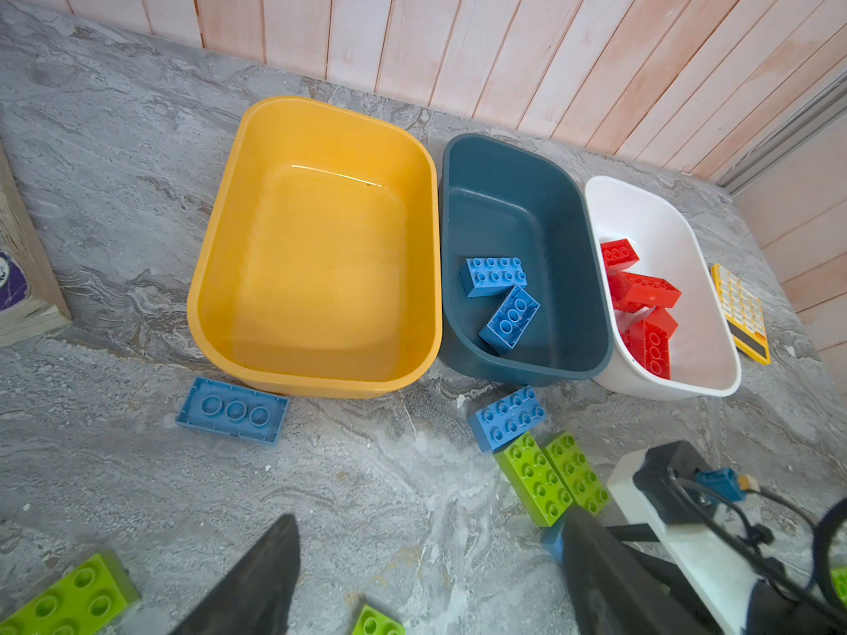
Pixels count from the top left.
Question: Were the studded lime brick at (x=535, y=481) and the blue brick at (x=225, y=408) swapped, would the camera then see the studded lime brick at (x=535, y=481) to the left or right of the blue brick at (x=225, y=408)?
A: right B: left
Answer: B

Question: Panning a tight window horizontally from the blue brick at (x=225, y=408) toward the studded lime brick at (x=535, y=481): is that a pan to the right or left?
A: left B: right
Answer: B

